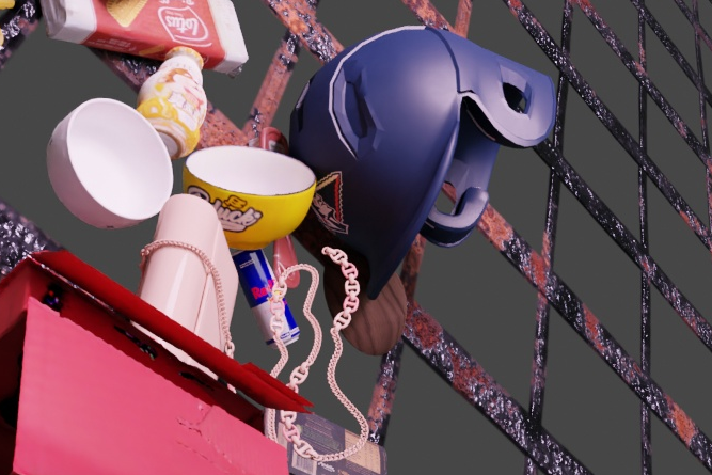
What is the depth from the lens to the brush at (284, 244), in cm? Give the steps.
Edge pixels: (267, 126), (292, 285)
Actual size across the view ~ 15.5 cm
Size in pixels = sqrt((292 - 267)**2 + (285 - 126)**2) = 161 px
Focal length ~ 980 px
Distance = focal length * actual size / size in pixels = 980 * 15.5 / 161 = 94.3 cm
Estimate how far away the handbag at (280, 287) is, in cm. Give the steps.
Edge pixels: (159, 218), (370, 431)
Actual size across the view ~ 23.1 cm
Size in pixels = sqrt((370 - 159)**2 + (431 - 218)**2) = 300 px
Distance = focal length * actual size / size in pixels = 980 * 23.1 / 300 = 75.5 cm
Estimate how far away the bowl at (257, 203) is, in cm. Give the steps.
Edge pixels: (183, 189), (315, 189)
Actual size across the view ~ 11.7 cm
Size in pixels = 315 - 183 = 132 px
Distance = focal length * actual size / size in pixels = 980 * 11.7 / 132 = 86.9 cm
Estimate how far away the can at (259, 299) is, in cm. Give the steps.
Edge pixels: (243, 250), (287, 345)
Actual size across the view ~ 9.4 cm
Size in pixels = sqrt((287 - 243)**2 + (345 - 250)**2) = 105 px
Distance = focal length * actual size / size in pixels = 980 * 9.4 / 105 = 87.7 cm
